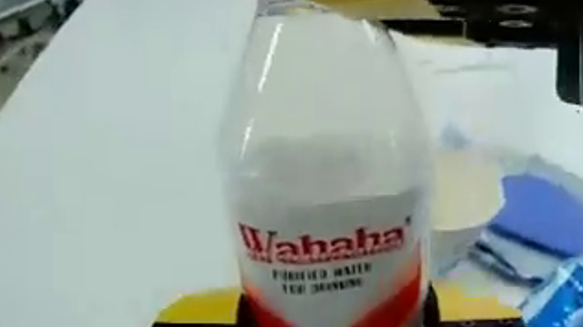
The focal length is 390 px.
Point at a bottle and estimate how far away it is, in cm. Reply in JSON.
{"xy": [324, 142], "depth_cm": 7.4}
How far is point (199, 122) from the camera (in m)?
0.394
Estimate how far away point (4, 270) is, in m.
0.227
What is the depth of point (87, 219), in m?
0.283
